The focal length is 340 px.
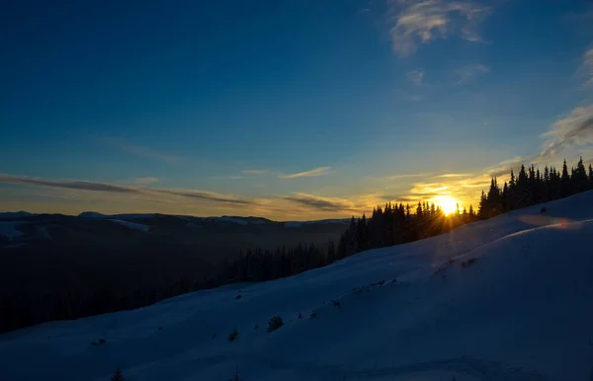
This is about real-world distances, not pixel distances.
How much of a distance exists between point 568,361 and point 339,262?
3797 centimetres

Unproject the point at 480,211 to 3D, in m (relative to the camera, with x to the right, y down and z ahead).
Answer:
(37.61, 4.34, 70.38)

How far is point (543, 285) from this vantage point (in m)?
10.2

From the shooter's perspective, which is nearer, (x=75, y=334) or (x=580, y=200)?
(x=75, y=334)

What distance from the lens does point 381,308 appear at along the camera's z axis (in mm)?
13586

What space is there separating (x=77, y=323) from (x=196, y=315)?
25372mm

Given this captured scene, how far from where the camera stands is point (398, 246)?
141ft

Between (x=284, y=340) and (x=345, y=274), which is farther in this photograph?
(x=345, y=274)

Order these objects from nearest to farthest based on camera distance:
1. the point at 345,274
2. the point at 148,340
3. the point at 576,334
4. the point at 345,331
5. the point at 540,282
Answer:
the point at 576,334
the point at 540,282
the point at 345,331
the point at 148,340
the point at 345,274

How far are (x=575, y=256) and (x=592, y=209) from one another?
95.3ft

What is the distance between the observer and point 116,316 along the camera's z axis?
36.8 m

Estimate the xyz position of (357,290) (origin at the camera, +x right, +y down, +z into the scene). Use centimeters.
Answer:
(277, 457, 1570)

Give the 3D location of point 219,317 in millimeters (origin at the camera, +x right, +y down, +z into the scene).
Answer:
(-4868, 8071, 21922)

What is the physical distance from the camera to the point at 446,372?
7.29 meters

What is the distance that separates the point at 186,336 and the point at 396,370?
1577 centimetres

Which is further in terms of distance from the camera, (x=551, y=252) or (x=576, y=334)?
(x=551, y=252)

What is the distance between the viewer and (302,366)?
33.6ft

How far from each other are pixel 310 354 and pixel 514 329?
586 centimetres

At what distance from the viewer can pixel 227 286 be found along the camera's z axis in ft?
203

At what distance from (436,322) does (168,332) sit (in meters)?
17.3

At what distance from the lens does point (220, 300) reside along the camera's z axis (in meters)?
28.6

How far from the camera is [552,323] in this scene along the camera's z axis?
8.09 meters

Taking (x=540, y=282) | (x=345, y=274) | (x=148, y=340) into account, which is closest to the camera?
(x=540, y=282)
